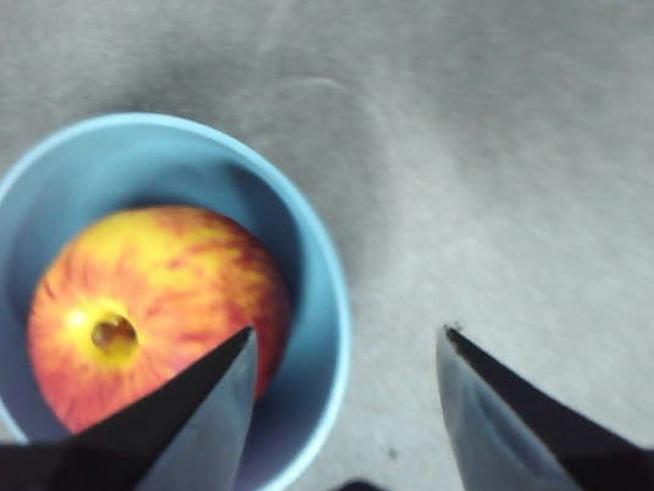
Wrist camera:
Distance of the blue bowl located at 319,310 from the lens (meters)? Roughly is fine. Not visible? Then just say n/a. 0.18
